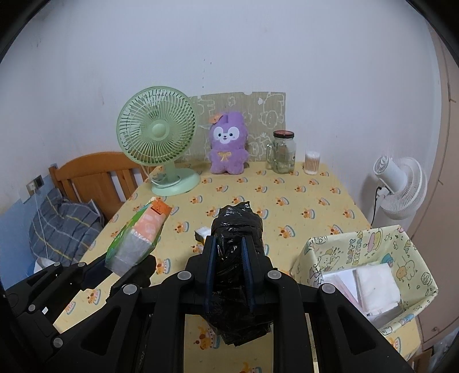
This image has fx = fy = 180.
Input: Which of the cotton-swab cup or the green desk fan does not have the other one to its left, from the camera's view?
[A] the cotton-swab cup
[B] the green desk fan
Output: [B]
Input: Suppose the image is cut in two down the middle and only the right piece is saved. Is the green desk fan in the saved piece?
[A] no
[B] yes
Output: [A]
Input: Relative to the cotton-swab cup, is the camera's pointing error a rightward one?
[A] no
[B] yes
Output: [A]
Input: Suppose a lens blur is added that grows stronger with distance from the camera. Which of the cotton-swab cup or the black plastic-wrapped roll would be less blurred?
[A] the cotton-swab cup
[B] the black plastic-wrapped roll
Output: [B]
